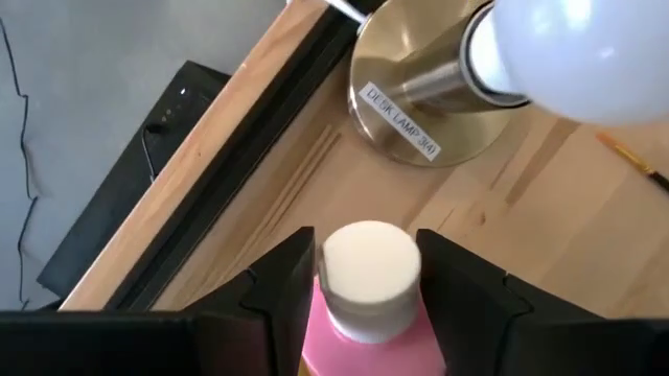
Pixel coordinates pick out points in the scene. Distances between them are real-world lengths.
The distance from the spot at (207, 123) to the spot at (87, 83) is 43.0 in.
Relative to the camera, the spot at (207, 123) sits at a depth of 7.7 in.
The depth at the spot at (145, 220) is 7.5 in.
Of the spot at (154, 80) and the spot at (563, 115), the one farther from the camera is the spot at (154, 80).
The spot at (87, 83) appears at a camera distance of 39.7 in.
Checking the spot at (94, 179) against the spot at (319, 233), the farther from the camera turns out to be the spot at (94, 179).
